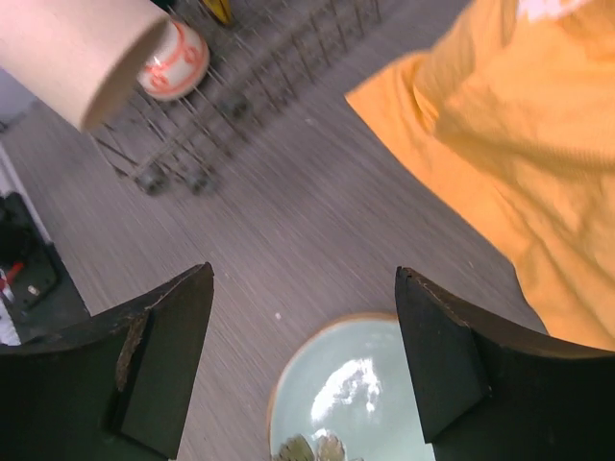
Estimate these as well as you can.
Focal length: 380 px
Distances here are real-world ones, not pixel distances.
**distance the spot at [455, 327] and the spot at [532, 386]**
The straight-line distance between the spot at [455, 327] and the spot at [532, 386] is 0.031 m.

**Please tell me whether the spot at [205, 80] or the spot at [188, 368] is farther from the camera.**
For the spot at [205, 80] versus the spot at [188, 368], the deeper object is the spot at [205, 80].

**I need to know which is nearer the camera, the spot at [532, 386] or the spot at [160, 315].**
Of the two, the spot at [532, 386] and the spot at [160, 315], the one nearest the camera is the spot at [532, 386].

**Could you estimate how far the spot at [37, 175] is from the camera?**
The depth of the spot at [37, 175] is 0.587 m.

